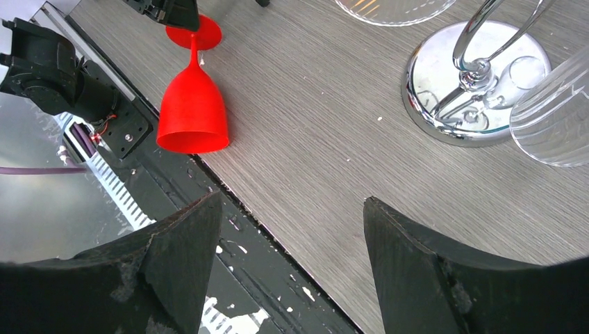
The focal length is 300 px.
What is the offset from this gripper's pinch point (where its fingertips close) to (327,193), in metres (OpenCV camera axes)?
(0.040, 0.014, 0.208)

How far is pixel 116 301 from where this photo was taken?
0.209ft

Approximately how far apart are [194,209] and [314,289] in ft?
0.847

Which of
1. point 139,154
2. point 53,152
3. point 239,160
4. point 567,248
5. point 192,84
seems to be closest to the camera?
point 567,248

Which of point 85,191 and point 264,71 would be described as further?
point 85,191

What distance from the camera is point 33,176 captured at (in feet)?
1.617

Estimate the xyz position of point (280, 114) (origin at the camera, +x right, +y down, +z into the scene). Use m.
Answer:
(-0.021, -0.071, 0.397)

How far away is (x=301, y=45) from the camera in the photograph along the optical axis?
41.1 centimetres

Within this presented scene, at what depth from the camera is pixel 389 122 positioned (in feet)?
1.168

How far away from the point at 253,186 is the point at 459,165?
242mm

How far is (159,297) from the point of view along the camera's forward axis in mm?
83

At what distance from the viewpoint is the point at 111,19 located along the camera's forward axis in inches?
20.82

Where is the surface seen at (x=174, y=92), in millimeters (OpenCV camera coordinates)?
(-148, -92, 364)

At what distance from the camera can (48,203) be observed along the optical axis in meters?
0.470

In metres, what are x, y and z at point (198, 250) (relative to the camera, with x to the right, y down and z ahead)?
(-0.038, 0.032, 0.115)

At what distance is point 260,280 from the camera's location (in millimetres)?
355

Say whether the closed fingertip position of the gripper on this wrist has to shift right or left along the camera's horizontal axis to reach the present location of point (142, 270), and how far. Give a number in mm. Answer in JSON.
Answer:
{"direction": "left", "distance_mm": 35}

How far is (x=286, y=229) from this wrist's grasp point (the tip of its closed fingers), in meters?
0.219

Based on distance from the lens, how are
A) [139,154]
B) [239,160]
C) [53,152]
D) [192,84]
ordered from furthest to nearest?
[53,152] > [139,154] > [239,160] > [192,84]

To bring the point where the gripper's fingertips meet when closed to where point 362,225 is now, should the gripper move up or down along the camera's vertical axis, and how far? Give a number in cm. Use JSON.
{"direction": "down", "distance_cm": 4.7}

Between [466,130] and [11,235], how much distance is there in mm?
670

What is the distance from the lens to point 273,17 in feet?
1.424

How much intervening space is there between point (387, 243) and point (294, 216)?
0.255 metres

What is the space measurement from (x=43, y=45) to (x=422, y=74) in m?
0.445

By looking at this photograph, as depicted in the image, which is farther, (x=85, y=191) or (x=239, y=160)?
(x=85, y=191)

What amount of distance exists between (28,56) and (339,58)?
366 mm

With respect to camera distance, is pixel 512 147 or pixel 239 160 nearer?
pixel 512 147
